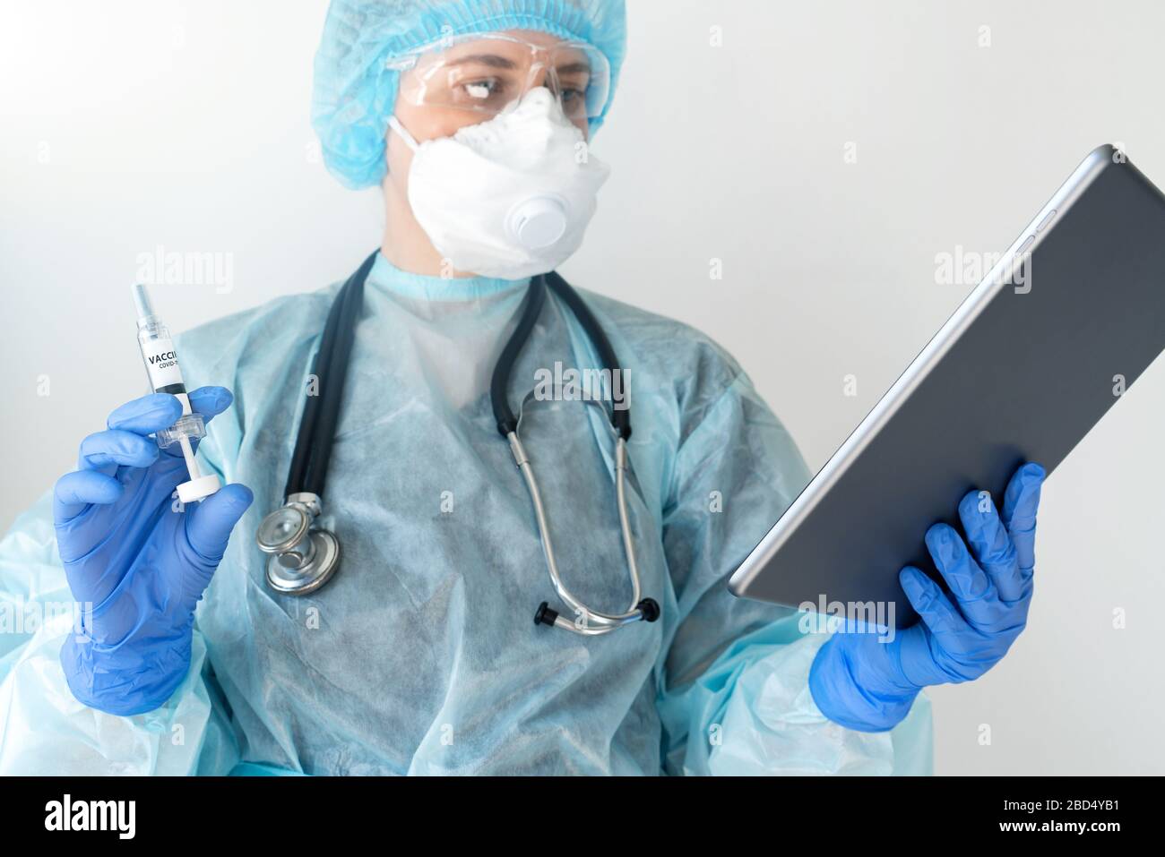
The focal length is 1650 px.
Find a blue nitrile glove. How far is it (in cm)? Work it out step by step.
Location: (139, 554)
Opposite edges: (117, 713), (158, 394)
Apparent size = √((158 - 117)² + (713 - 394)²) = 322 px
True size ≈ 17.9 cm
Depth = focal length · true size / apparent size = 1650 · 17.9 / 322 = 91.7 cm
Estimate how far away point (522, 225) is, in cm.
103.6
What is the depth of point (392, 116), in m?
1.079
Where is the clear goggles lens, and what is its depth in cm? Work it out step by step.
Location: (504, 73)
Opposite edges: (388, 66), (609, 78)
Apparent size = √((609 - 388)² + (78 - 66)²) = 221 px
True size ≈ 14.1 cm
Depth = focal length · true size / apparent size = 1650 · 14.1 / 221 = 105.3 cm
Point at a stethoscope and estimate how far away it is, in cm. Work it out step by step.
Location: (318, 432)
Opposite edges: (294, 457), (625, 467)
Apparent size = √((625 - 294)² + (467 - 457)²) = 331 px
True size ≈ 20.1 cm
Depth = focal length · true size / apparent size = 1650 · 20.1 / 331 = 100.2 cm
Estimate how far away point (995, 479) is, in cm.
90.0
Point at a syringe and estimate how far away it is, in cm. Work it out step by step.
Location: (177, 388)
Opposite edges: (135, 283), (202, 497)
Apparent size = √((202 - 135)² + (497 - 283)²) = 224 px
True size ≈ 12.3 cm
Depth = focal length · true size / apparent size = 1650 · 12.3 / 224 = 90.6 cm
